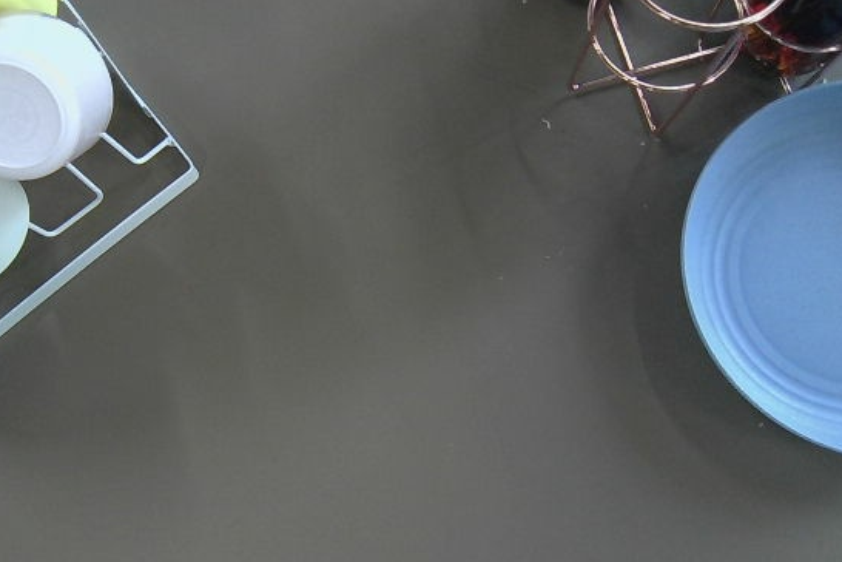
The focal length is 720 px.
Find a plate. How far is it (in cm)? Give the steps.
Position in the image: (764, 255)
Opposite edges: (764, 107), (764, 413)
Size in the image = 413 − 107 = 306 px
Physical size ≈ 18.1 cm
Distance = focal length × physical size ÷ size in the image = 720 × 18.1 ÷ 306 = 42.6 cm
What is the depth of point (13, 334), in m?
0.462
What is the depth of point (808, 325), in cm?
43.0
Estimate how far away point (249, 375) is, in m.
0.449
